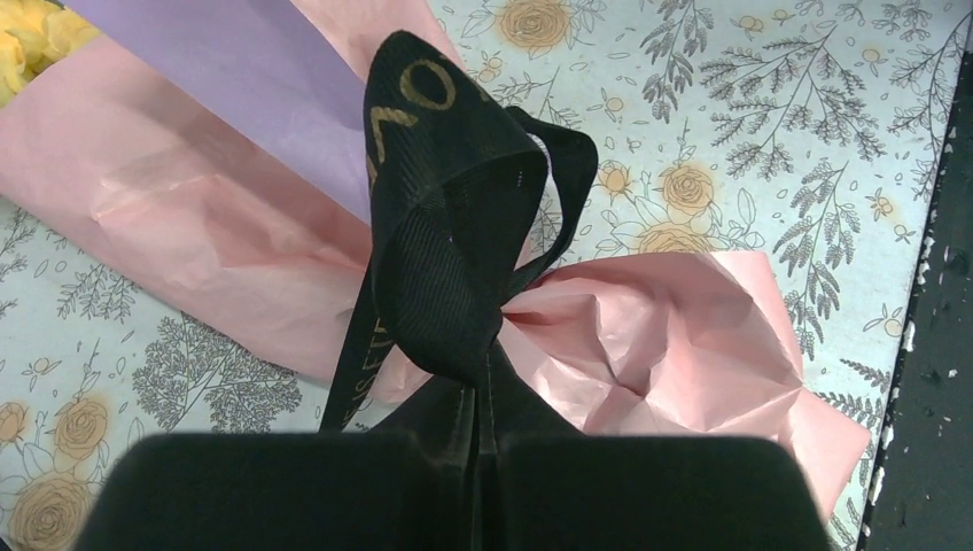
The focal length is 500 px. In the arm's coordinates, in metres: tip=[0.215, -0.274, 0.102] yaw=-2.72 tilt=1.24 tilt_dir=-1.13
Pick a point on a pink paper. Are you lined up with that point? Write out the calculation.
Pink paper: pixel (646, 338)
Spot straight below the gripper: (481, 343)
Offset right in the picture ≈ 0.054 m
Offset up in the picture ≈ 0.005 m
Picture right, in the arm's axes = (cos(yaw), sin(yaw)) = (cos(-2.72), sin(-2.72)) = (-0.912, -0.409)
Picture up, in the arm's axes = (-sin(yaw), cos(yaw)) = (0.409, -0.912)
Move = offset right × picture right + offset up × picture up = 0.054 × (-0.912, -0.409) + 0.005 × (0.409, -0.912) = (-0.047, -0.027) m
New position = tip + move = (0.215, -0.274) + (-0.047, -0.027) = (0.168, -0.301) m
Length of the move = √((-0.047)² + (-0.027)²) = 0.054 m
Lined up (within 0.02 m)? 0.054 ≥ 0.02, so no
